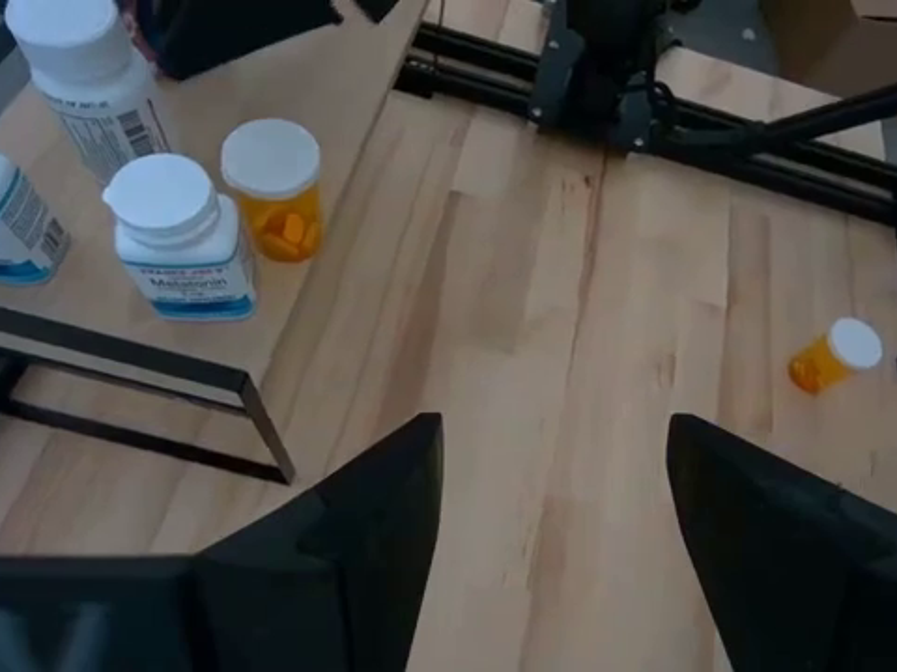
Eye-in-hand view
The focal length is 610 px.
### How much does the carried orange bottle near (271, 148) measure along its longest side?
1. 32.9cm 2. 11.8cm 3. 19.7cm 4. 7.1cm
4

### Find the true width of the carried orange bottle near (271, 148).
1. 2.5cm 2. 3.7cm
2

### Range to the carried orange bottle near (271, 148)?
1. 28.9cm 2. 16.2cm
1

